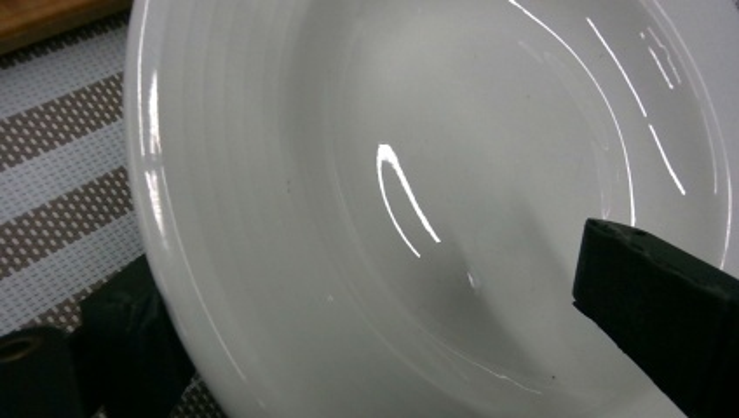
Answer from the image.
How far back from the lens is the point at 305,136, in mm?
94 mm
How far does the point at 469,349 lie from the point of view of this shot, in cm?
10.8 cm
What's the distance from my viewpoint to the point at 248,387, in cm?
6.9 cm
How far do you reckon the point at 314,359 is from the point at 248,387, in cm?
1.4 cm
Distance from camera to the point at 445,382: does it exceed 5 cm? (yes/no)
yes
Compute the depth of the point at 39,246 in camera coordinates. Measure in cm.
8.9 cm
